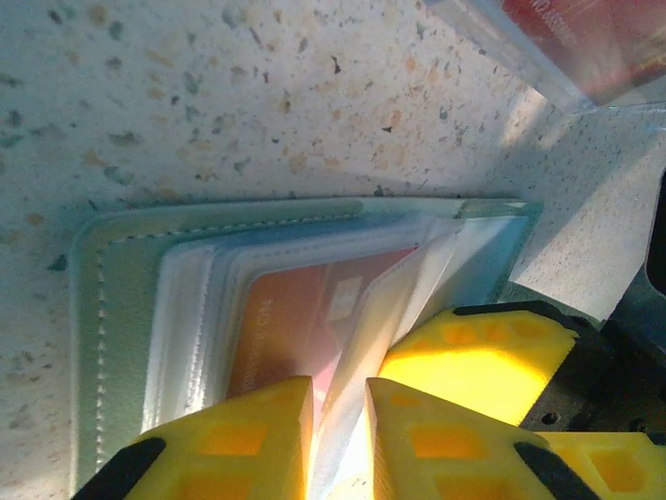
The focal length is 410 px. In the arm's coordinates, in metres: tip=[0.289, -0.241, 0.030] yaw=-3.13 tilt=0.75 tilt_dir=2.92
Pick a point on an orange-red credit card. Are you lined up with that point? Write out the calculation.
Orange-red credit card: pixel (302, 323)
Spot straight below the gripper: (316, 376)
Error right in the picture: about -0.003 m
Error up in the picture: about 0.021 m
Picture right, in the arm's axes = (cos(yaw), sin(yaw)) = (cos(-3.13), sin(-3.13)) = (-1.000, -0.012)
Picture up, in the arm's axes = (-sin(yaw), cos(yaw)) = (0.012, -1.000)
Move = error right * picture right + error up * picture up = -0.003 * (-1.000, -0.012) + 0.021 * (0.012, -1.000) = (0.003, -0.021) m
Goal = tip + move = (0.289, -0.241) + (0.003, -0.021) = (0.292, -0.262) m
Length of the move = sqrt(0.003^2 + (-0.021)^2) = 0.021 m
Lined up (within 0.02 m)? 0.021 >= 0.02, so no
